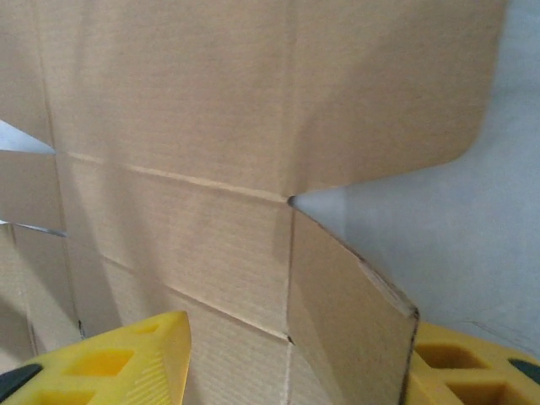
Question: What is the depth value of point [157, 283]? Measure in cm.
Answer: Roughly 15.2 centimeters.

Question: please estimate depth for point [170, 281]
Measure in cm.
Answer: Roughly 14.6 centimeters.

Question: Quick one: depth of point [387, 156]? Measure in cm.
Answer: Roughly 8.1 centimeters.

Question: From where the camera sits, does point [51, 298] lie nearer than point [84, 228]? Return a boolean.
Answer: False

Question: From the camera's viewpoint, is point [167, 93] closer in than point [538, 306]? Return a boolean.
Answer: False

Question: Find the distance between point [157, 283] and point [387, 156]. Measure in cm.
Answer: Roughly 11.7 centimeters.

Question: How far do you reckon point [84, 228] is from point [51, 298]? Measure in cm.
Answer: Roughly 8.6 centimeters.

